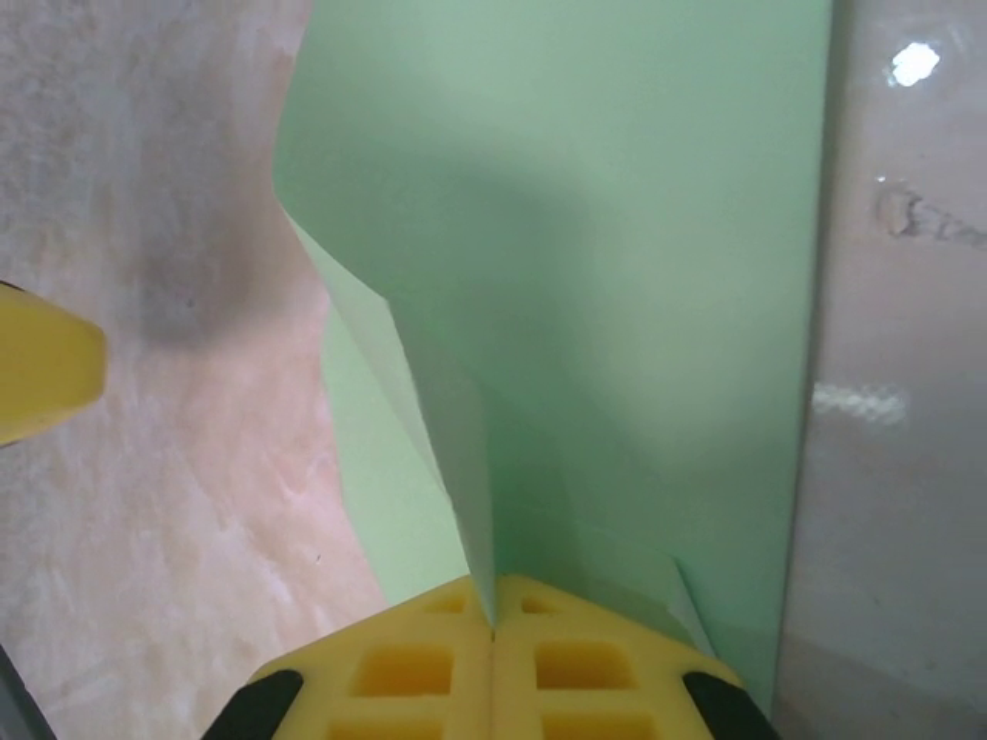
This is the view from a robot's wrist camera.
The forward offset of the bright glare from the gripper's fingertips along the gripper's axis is 0.8 centimetres.
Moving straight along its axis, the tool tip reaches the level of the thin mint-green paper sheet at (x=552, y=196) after 3.1 centimetres.
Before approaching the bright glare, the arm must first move 4.8 centimetres right and 7.5 centimetres up.
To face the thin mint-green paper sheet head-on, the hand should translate 0.9 centimetres right and 5.6 centimetres up.
